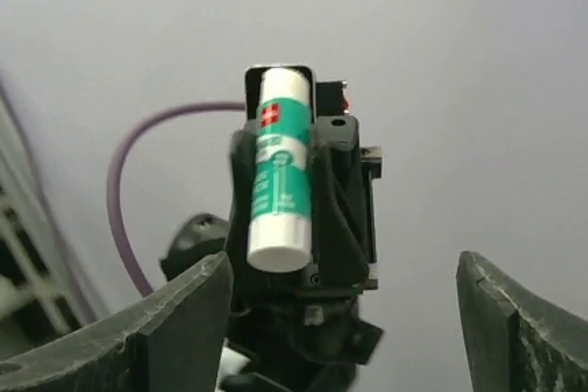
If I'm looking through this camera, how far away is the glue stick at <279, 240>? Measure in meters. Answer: 0.164 m
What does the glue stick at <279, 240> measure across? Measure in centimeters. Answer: 1.6 cm
